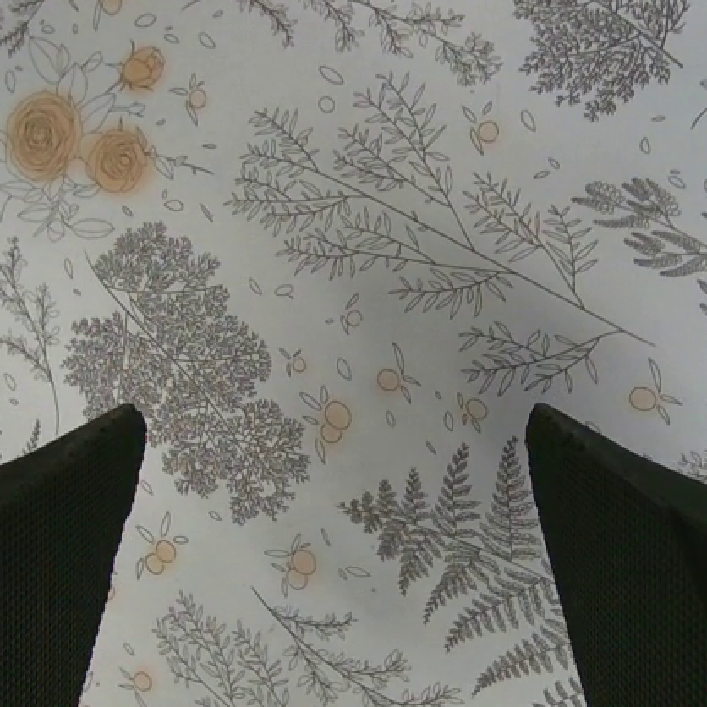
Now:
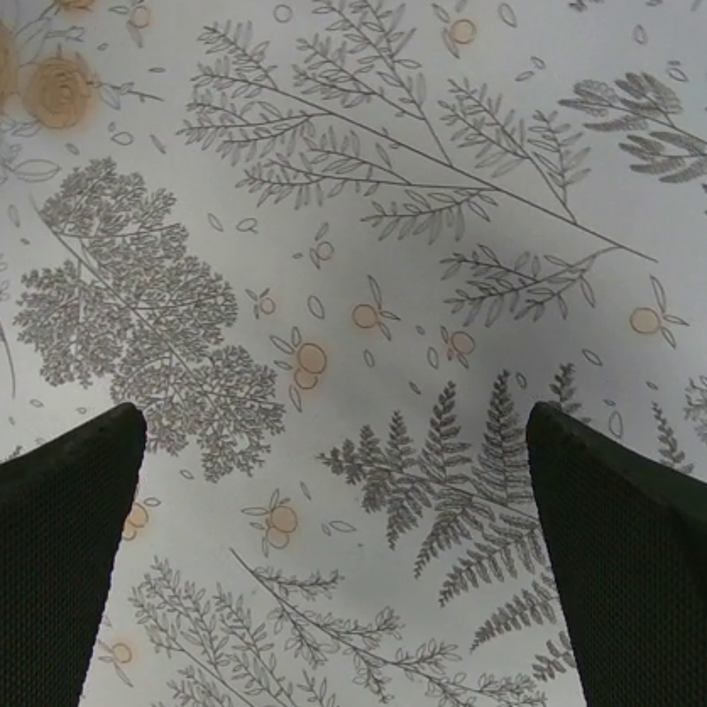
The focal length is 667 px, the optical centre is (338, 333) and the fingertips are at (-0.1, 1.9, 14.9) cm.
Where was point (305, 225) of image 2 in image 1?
[337, 294]
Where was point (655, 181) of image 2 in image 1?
[655, 275]
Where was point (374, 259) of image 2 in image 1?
[399, 329]
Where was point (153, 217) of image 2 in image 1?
[197, 278]
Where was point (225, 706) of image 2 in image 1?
out of view
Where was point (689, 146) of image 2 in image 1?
[686, 245]
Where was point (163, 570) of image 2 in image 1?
[187, 605]
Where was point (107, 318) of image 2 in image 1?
[149, 367]
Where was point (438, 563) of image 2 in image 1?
[445, 610]
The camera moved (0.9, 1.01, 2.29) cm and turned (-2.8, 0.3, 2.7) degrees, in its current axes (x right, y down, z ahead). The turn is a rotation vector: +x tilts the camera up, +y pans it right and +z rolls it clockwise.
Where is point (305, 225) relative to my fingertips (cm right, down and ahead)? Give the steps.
In image 1: (337, 294)
Lens distortion: small
Corrected for the turn = (337, 294) rotated by (2.8, -0.3, -2.7) degrees = (331, 261)
Disparity in y = 261 − 225 = 36 px
Pixels from centre = 261 − 333 = -72 px
Depth = (focal length × move down − pixels from centre × move ahead) ÷ disparity = (667 × 1.01 − (-72) × 2.29) ÷ 36 = (673.67 − (-164.88)) ÷ 36 = 838.55 ÷ 36 = 23.3 cm
Right of the camera = (x − centre x) × depth ÷ focal length = (305 − 338) × 23.3 ÷ 667 = -1.2 cm
Down from the camera = (y − centre y) × depth ÷ focal length = (225 − 333) × 23.3 ÷ 667 = -3.8 cm
From the fingertips = (right, down, depth) − fingertips = (-1.2, -3.8, 23.3) − (-0.1, 1.9, 14.9) = (-1.1, -5.7, 8.4) cm
Would the fingertips close on that exact spot? no
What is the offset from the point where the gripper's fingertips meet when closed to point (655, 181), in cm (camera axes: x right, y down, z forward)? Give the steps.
In image 1: (655, 275)
Lens distortion: small
Corrected for the turn = (655, 275) rotated by (2.8, -0.3, -2.7) degrees = (649, 227)
Disparity in y = 227 − 181 = 46 px
Pixels from centre = 227 − 333 = -106 px
Depth = (focal length × move down − pixels from centre × move ahead) ÷ disparity = (667 × 1.01 − (-106) × 2.29) ÷ 46 = (673.67 − (-242.74)) ÷ 46 = 916.41 ÷ 46 = 19.9 cm
Right of the camera = (x − centre x) × depth ÷ focal length = (655 − 338) × 19.9 ÷ 667 = 9.5 cm
Down from the camera = (y − centre y) × depth ÷ focal length = (181 − 333) × 19.9 ÷ 667 = -4.5 cm
From the fingertips = (right, down, depth) − fingertips = (9.5, -4.5, 19.9) − (-0.1, 1.9, 14.9) = (9.6, -6.4, 5.0) cm
Would the fingertips close on that exact spot? no
